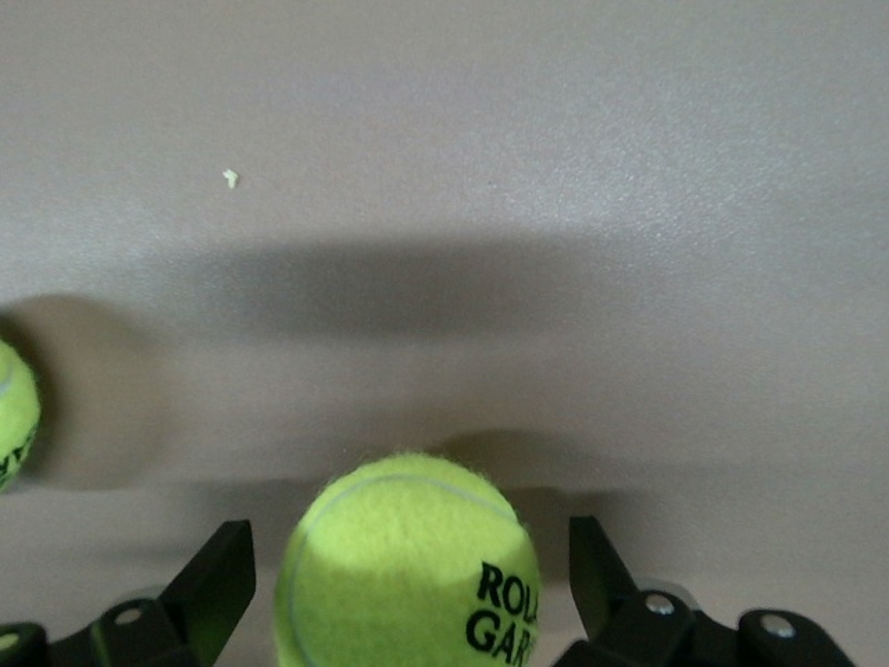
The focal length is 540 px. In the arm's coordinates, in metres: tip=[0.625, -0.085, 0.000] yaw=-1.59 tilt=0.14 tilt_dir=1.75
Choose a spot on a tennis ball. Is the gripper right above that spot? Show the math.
Tennis ball: at (411, 570)
Spot straight below the gripper: (412, 531)
Gap right in the image ≈ 0.009 m
Gap up in the image ≈ 0.014 m, ignoring height (the point only appears below the landing spot because of the viewpoint)
Image right, in the arm's axes = (cos(yaw), sin(yaw)) = (cos(-1.59), sin(-1.59)) = (-0.019, -1.000)
Image up, in the arm's axes = (-sin(yaw), cos(yaw)) = (1.000, -0.019)
Move = gap right × image right + gap up × image up = 0.009 × (-0.019, -1.000) + 0.014 × (1.000, -0.019) = (0.014, -0.009) m
New position = tip + move = (0.625, -0.085) + (0.014, -0.009) = (0.639, -0.094) m
Length of the move = √(0.014² + (-0.009)²) = 0.017 m
Lined up (within 0.02 m)? 0.017 < 0.02, so yes
